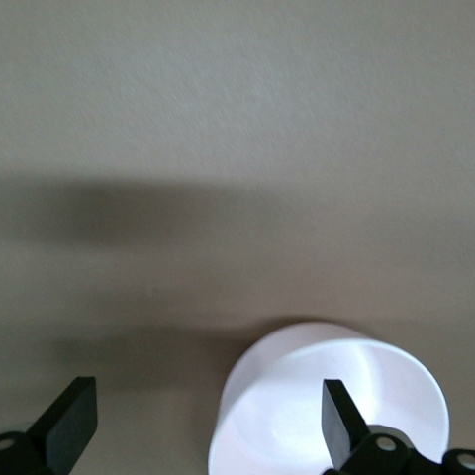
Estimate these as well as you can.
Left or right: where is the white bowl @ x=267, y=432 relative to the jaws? right
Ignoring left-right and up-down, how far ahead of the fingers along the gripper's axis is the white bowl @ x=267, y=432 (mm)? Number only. 54
